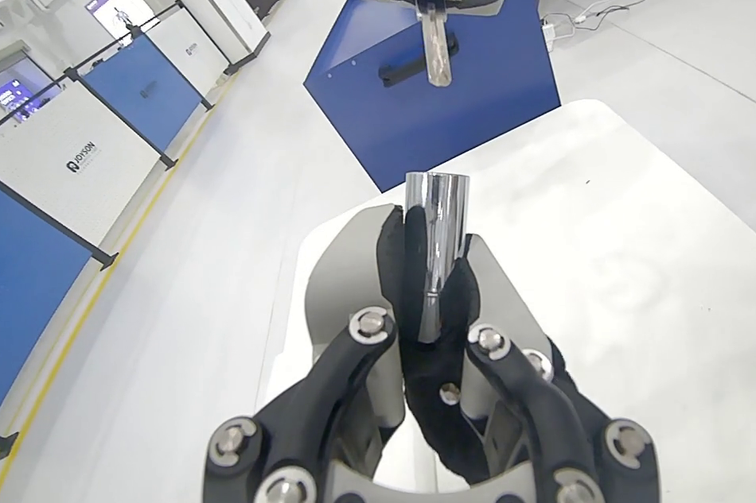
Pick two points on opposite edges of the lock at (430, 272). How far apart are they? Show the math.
Actual span ≈ 5.1 cm
Endpoints: (426, 343), (438, 171)
Apparent span = √((438 - 426)² + (343 - 171)²) = 172 px
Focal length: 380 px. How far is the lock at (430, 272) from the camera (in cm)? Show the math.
Distance from the camera = focal length · actual span / apparent span = 380 · 5.1 / 172 = 11.3 cm
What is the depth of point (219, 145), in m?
3.579
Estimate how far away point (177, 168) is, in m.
3.728
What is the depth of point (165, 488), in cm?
127.8
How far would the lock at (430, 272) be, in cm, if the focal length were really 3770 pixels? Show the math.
Distance from the camera = focal length · actual span / apparent span = 3770 · 5.1 / 172 = 111.8 cm
